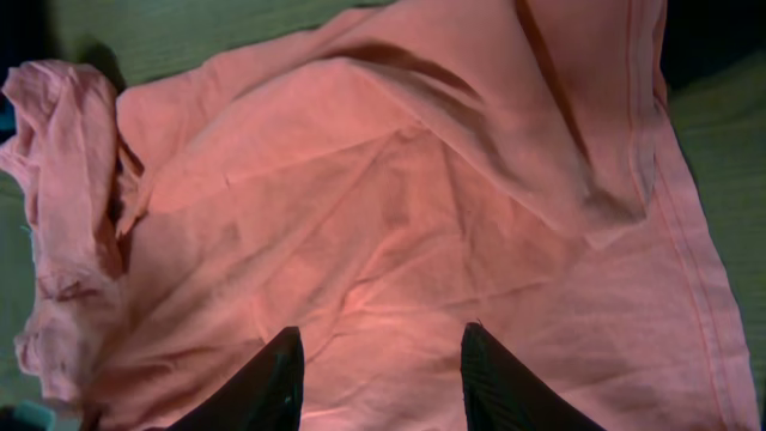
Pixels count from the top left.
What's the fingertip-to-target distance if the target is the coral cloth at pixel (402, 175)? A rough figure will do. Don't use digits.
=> seventeen centimetres
